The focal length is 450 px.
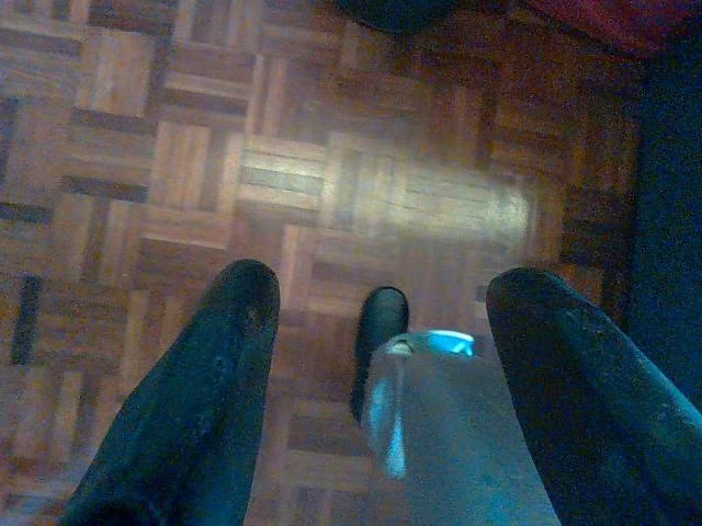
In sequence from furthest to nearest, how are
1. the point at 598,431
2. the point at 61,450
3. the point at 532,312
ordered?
the point at 61,450 → the point at 532,312 → the point at 598,431

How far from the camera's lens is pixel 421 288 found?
2.176 ft

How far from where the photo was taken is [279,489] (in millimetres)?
643

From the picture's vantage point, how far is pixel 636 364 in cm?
6.4

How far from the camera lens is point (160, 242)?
641 millimetres

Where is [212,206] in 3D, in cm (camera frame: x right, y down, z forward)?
(-20.5, -8.4, 64.8)

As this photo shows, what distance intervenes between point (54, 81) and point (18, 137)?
0.097 metres

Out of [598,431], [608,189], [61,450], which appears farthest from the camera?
[608,189]

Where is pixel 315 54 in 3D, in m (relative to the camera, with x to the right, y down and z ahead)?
(-0.057, -0.320, 0.674)

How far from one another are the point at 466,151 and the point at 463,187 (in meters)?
0.057

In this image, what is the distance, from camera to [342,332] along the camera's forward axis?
25.70 inches

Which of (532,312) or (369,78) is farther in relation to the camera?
(369,78)

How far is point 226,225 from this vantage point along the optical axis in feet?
2.126

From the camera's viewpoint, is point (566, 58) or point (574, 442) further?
point (566, 58)

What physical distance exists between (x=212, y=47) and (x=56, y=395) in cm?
55.6

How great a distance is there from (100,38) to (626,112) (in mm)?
820

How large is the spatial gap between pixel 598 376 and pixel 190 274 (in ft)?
2.097

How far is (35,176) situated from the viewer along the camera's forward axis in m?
0.636

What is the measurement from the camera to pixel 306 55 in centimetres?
67.4

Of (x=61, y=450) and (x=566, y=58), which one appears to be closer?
(x=61, y=450)

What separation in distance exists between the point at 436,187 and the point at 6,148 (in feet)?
2.065

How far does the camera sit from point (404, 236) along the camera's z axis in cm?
66.5

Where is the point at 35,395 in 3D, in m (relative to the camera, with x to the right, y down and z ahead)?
(-0.449, 0.185, 0.627)
